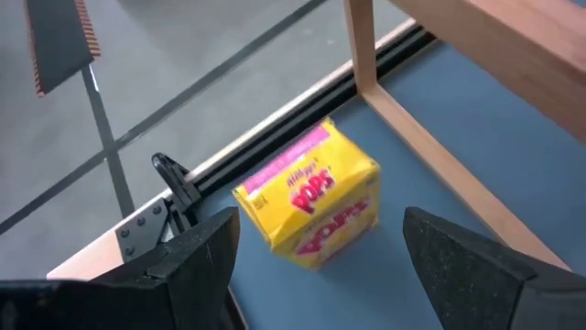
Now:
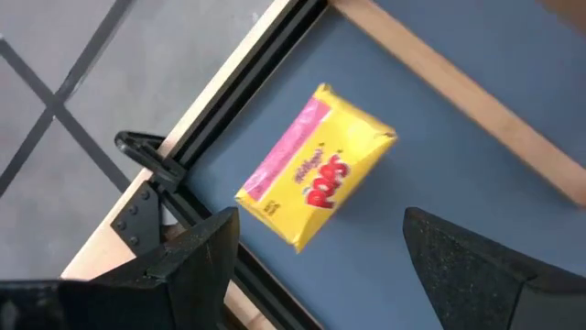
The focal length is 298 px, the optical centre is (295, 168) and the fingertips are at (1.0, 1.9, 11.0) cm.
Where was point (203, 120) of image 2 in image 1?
[230, 158]
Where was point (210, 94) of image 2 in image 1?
[243, 140]
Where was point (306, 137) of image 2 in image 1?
[304, 152]
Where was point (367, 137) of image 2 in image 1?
[354, 161]
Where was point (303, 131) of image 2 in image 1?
[304, 149]
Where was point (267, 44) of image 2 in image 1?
[300, 111]
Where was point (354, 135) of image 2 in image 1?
[344, 157]
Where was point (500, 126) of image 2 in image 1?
[494, 217]
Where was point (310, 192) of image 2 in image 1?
[296, 195]
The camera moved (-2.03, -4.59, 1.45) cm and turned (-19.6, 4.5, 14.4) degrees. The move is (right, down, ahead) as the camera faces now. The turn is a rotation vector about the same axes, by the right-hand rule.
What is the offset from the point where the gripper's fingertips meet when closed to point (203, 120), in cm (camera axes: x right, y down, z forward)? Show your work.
In image 1: (230, 158)
Lens distortion: small
With the camera's turn undone = (230, 158) rotated by (19.6, -4.5, -14.4) degrees = (186, 72)
Parallax in y = 72 - 120 = -48 px
Pixels from centre = 72 - 168 = -96 px
Depth = (focal length · move down - pixels from centre · move ahead) / parallax = (298 · (-4.59) - (-96) · 1.45) / (-48) = (-1367.82 - (-139.2)) / (-48) = -1228.62 / (-48) = 25.6 cm
Right of the camera = (x - centre x) · depth / focal length = (203 - 295) · 25.6 / 298 = -7.9 cm
Down from the camera = (y - centre y) · depth / focal length = (120 - 168) · 25.6 / 298 = -4.1 cm
Offset = (right, down, depth) - fingertips = (-7.9, -4.1, 25.6) - (1.0, 1.9, 11.0) = (-8.9, -6.0, 14.6) cm
Between the fingers? no
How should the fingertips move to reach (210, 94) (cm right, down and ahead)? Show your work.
In image 1: (243, 140)
Lens distortion: small
With the camera's turn undone = (243, 140) rotated by (19.6, -4.5, -14.4) degrees = (193, 48)
Parallax in y = 48 - 94 = -46 px
Pixels from centre = 48 - 168 = -120 px
Depth = (focal length · move down - pixels from centre · move ahead) / parallax = (298 · (-4.59) - (-120) · 1.45) / (-46) = (-1367.82 - (-174)) / (-46) = -1193.82 / (-46) = 26.0 cm
Right of the camera = (x - centre x) · depth / focal length = (210 - 295) · 26.0 / 298 = -7.4 cm
Down from the camera = (y - centre y) · depth / focal length = (94 - 168) · 26.0 / 298 = -6.5 cm
Offset = (right, down, depth) - fingertips = (-7.4, -6.5, 26.0) - (1.0, 1.9, 11.0) = (-8.4, -8.4, 15.0) cm
Between the fingers? no
